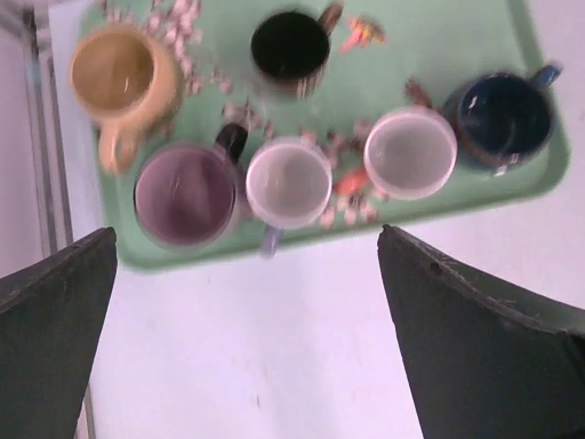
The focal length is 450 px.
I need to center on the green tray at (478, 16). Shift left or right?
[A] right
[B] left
[A] right
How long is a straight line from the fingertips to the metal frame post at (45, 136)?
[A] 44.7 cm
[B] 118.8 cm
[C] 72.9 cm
[A] 44.7 cm
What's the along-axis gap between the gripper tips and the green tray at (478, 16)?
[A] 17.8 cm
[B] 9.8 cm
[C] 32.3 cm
[C] 32.3 cm
